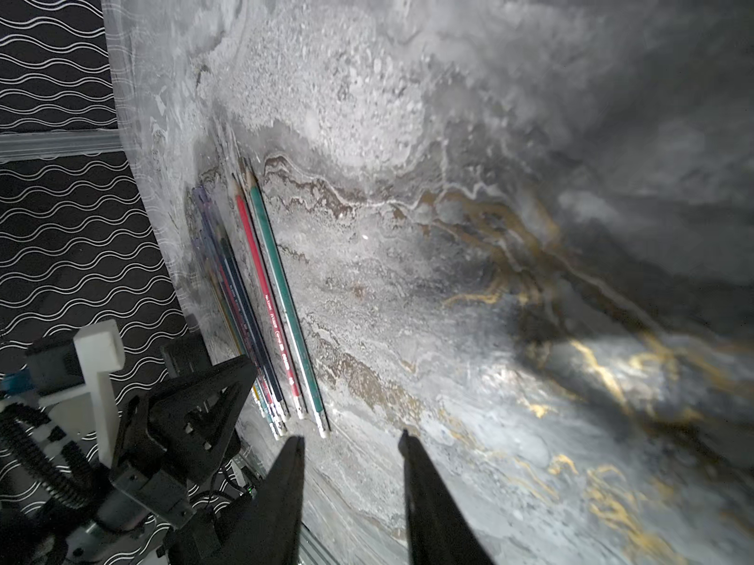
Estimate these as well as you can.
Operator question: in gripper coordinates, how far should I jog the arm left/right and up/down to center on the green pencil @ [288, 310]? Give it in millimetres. 48 mm left, then 26 mm down
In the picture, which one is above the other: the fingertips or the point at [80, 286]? the point at [80, 286]
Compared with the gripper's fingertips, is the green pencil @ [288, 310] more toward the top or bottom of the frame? top
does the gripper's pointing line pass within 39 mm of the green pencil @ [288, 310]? no
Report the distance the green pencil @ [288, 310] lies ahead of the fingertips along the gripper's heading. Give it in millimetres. 117 mm
